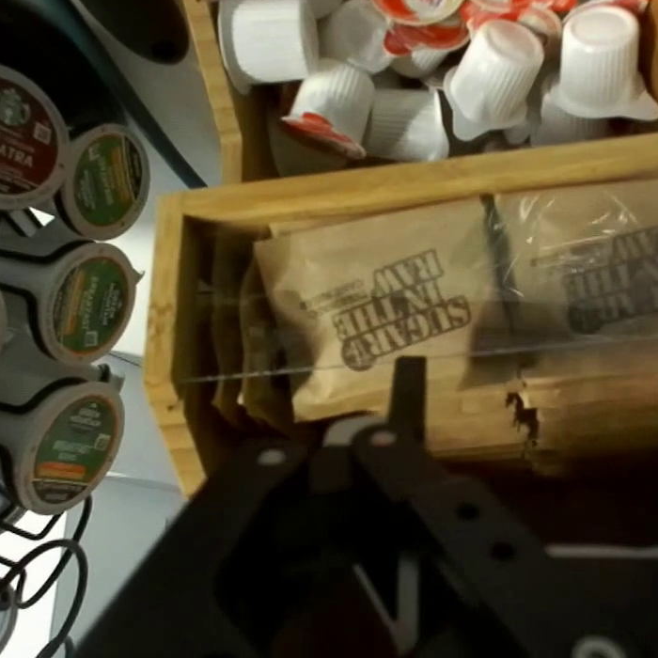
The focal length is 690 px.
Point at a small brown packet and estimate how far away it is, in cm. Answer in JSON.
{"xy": [379, 280], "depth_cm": 18.0}
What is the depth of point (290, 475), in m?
0.109
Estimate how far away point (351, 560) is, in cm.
12.0
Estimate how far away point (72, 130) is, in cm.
28.2
